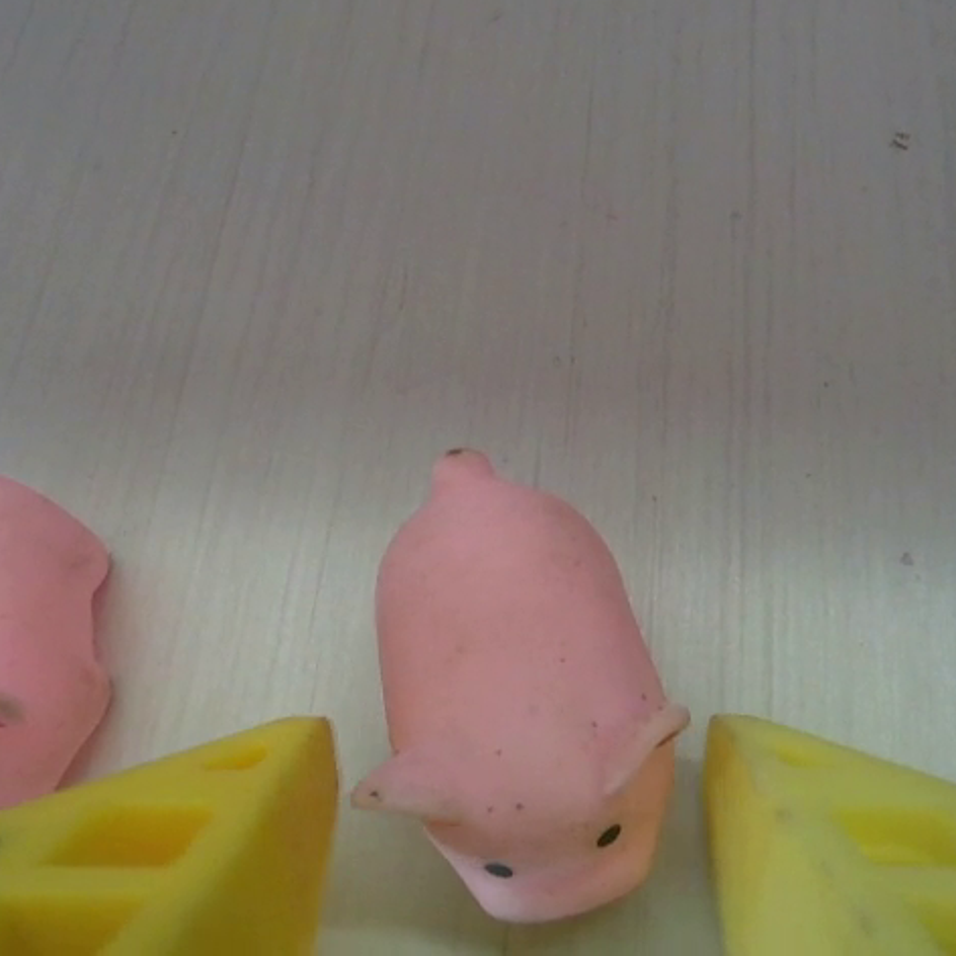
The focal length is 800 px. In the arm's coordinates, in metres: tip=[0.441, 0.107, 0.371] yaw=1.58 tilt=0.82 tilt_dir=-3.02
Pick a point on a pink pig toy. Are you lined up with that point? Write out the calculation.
Pink pig toy: pixel (533, 722)
Going straight down, the gripper lands at: (520, 754)
Offset right in the image ≈ 0.003 m
Offset up in the image ≈ 0.003 m
Image right, in the arm's axes = (cos(yaw), sin(yaw)) = (cos(1.58), sin(1.58)) = (-0.009, 1.000)
Image up, in the arm's axes = (-sin(yaw), cos(yaw)) = (-1.000, -0.009)
Move = offset right · image right + offset up · image up = 0.003 · (-0.009, 1.000) + 0.003 · (-1.000, -0.009) = (-0.003, 0.003) m
Goal = tip + move = (0.441, 0.107) + (-0.003, 0.003) = (0.438, 0.110) m
Distance to move = √((-0.003)² + 0.003²) = 0.004 m
Lined up (within 0.02 m)? 0.004 < 0.02, so yes
